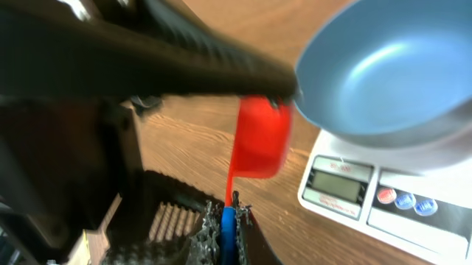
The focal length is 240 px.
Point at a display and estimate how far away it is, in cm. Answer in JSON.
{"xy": [341, 187], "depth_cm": 24.7}
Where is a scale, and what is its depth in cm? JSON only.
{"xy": [394, 192], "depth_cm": 21.1}
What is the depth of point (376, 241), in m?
0.22
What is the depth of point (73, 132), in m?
0.09
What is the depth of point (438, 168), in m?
0.20
